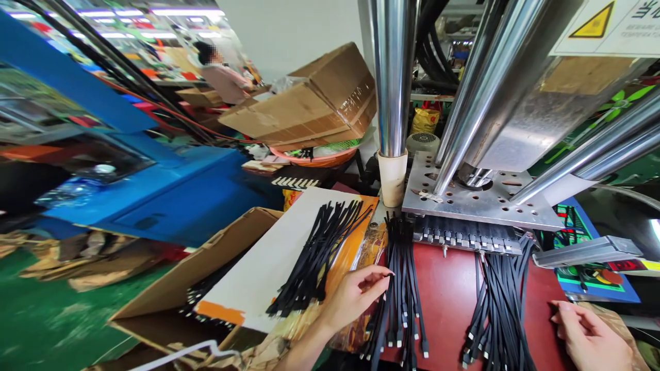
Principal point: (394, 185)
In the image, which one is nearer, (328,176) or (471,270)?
(471,270)

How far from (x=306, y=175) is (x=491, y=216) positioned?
0.63 meters

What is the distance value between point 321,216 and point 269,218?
399mm

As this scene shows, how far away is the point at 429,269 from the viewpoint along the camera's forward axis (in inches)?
14.43

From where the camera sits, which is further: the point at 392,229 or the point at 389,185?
the point at 392,229

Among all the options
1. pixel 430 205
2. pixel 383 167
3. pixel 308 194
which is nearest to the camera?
pixel 430 205

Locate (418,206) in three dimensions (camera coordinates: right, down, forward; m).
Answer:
(0.044, 0.052, 0.301)

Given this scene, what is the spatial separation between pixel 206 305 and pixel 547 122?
0.66 metres

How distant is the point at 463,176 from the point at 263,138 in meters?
0.66

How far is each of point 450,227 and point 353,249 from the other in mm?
237

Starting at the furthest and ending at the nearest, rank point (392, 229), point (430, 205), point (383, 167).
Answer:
point (392, 229) > point (383, 167) > point (430, 205)

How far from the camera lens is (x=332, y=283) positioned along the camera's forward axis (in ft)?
1.09

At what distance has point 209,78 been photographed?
146.6 cm

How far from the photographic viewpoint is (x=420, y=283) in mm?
342

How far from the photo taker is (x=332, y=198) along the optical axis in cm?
50.4

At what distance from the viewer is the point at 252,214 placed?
0.66 m

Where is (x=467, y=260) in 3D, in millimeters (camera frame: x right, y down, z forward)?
(170, 238, 383)

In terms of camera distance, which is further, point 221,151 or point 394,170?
point 221,151

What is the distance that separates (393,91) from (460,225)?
0.34 meters

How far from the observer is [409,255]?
1.255 feet

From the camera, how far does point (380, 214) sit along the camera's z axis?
472 millimetres

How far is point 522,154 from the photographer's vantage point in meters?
0.21

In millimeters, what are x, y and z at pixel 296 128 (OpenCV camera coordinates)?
(-287, -214, 467)
